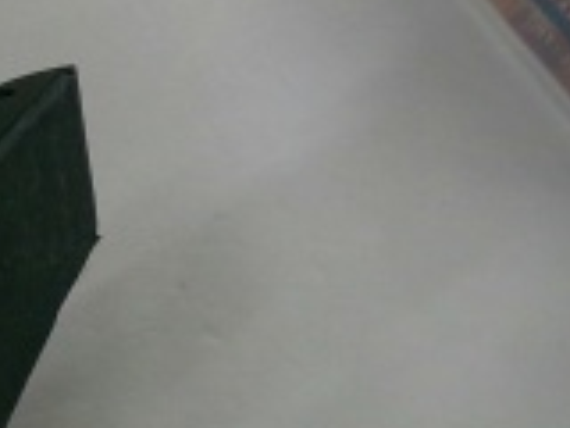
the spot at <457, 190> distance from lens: 16.3 cm
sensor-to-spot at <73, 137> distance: 9.9 cm
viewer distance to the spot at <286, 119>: 16.0 cm
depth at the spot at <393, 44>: 17.4 cm
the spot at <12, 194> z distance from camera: 8.4 cm
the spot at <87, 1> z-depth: 15.9 cm
